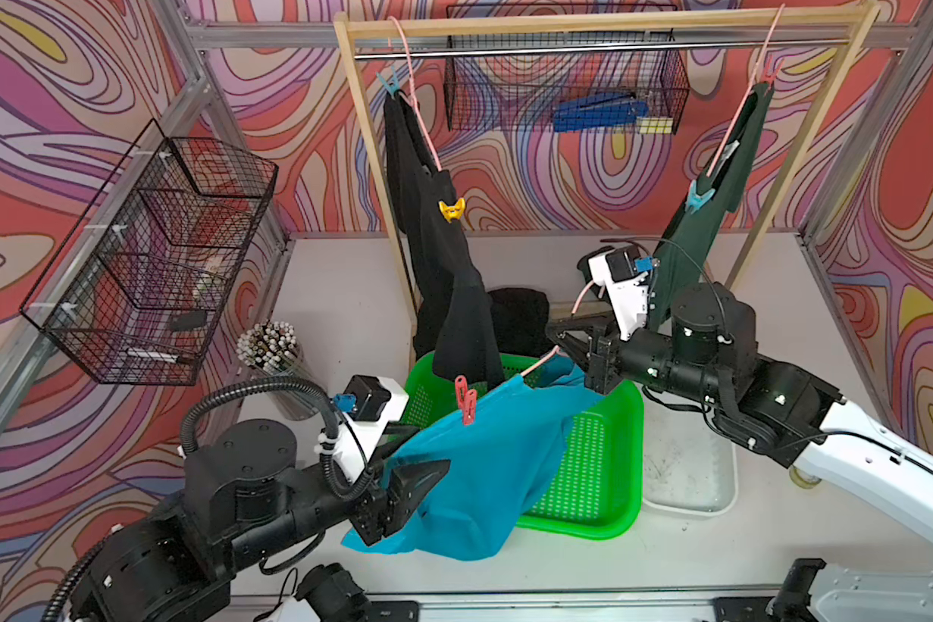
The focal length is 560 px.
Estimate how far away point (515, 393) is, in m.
0.637
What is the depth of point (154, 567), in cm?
40.0
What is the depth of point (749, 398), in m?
0.506
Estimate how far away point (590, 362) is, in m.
0.605
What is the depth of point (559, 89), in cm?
101.9
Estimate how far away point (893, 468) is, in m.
0.451
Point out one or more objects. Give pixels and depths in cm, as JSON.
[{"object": "wooden clothes rack frame", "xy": [349, 27], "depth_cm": 60.6}, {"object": "pine cone", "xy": [249, 345], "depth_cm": 82.3}, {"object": "black t-shirt", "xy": [460, 327], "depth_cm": 68.1}]
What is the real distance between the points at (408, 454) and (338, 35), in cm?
45.5
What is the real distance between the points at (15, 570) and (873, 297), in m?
1.336
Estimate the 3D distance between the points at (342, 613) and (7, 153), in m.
0.633
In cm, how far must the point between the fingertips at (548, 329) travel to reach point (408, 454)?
20.8
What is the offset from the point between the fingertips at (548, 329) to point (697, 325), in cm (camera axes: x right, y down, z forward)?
12.0, -1.7, -17.0
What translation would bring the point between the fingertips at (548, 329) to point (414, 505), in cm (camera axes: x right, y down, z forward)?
-13.3, 15.7, -12.3
